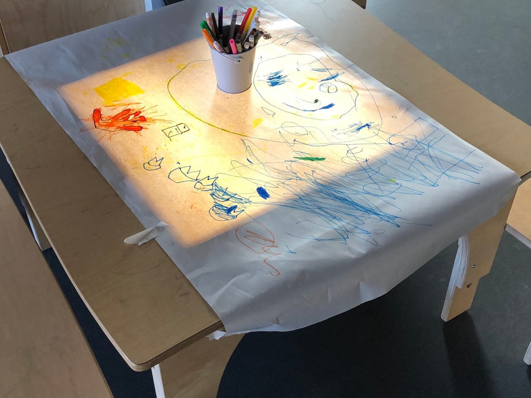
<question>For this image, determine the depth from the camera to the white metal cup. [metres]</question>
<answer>1.88</answer>
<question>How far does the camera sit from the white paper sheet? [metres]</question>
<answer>1.78</answer>
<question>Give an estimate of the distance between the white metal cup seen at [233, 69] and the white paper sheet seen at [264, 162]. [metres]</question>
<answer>0.23</answer>
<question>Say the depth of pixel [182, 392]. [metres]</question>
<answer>1.74</answer>
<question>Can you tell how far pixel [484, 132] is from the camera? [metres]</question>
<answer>1.83</answer>
